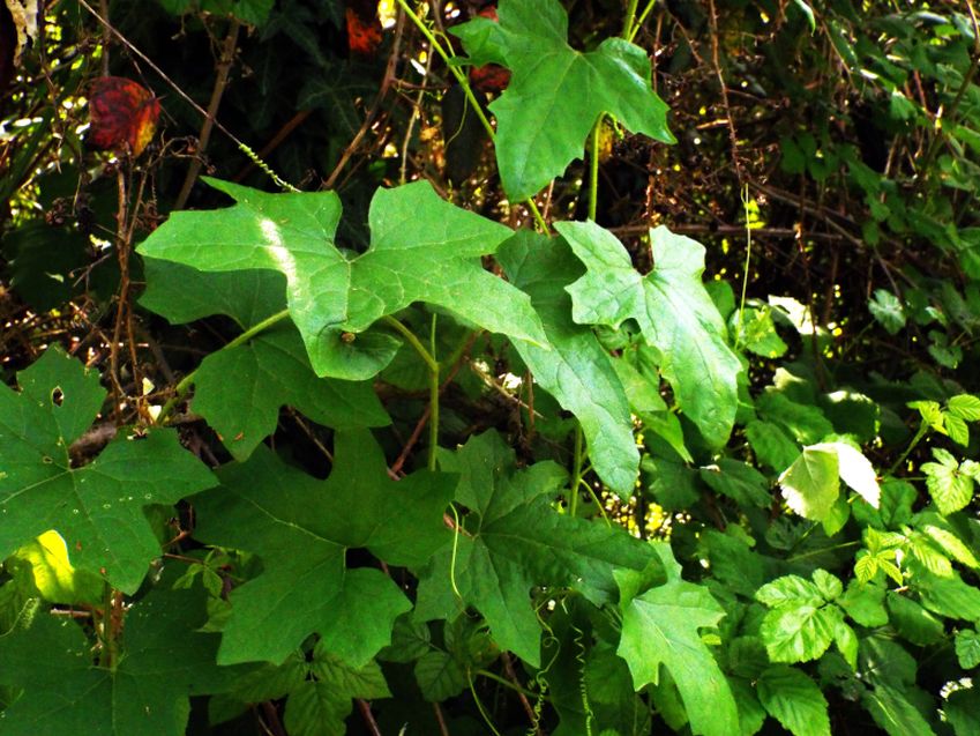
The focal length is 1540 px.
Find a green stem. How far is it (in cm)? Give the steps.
Position in the image: (431, 379)
Opposite edges: (389, 314), (434, 469)
Size in pixels = sqrt((434 - 389)**2 + (469 - 314)**2) = 161 px
Actual size ~ 5.5 cm
Distance from the camera = focal length * actual size / size in pixels = 1540 * 5.5 / 161 = 52.6 cm
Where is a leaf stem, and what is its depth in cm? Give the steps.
Position in the image: (231, 344)
Opposite edges: (157, 416), (287, 309)
Size in pixels = sqrt((287 - 157)**2 + (416 - 309)**2) = 168 px
Actual size ~ 5.6 cm
Distance from the camera = focal length * actual size / size in pixels = 1540 * 5.6 / 168 = 51.3 cm
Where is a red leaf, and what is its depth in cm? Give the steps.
Position in the image: (121, 116)
Opposite edges: (112, 76), (133, 155)
Size in pixels = sqrt((133 - 112)**2 + (155 - 76)**2) = 82 px
Actual size ~ 2.9 cm
Distance from the camera = focal length * actual size / size in pixels = 1540 * 2.9 / 82 = 54.5 cm
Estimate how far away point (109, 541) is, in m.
0.47
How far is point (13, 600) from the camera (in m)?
0.54
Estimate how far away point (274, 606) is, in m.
0.50
